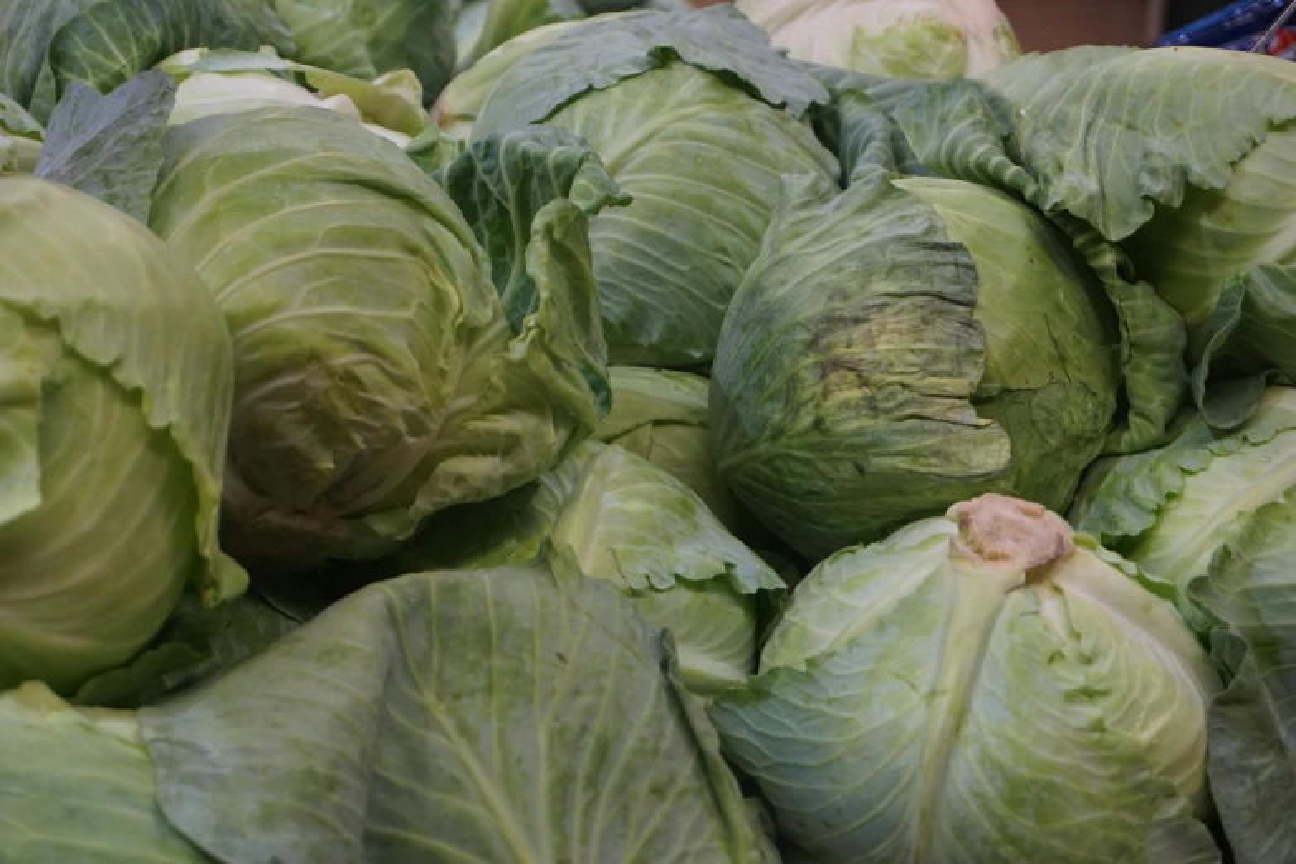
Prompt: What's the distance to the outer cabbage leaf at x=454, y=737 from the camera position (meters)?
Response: 0.650 m

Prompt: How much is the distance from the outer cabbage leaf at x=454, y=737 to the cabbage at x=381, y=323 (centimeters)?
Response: 16.3 cm

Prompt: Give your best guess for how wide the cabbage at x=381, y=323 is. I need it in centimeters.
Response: 18.0 cm

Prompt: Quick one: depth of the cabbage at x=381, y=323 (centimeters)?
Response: 68.8 cm

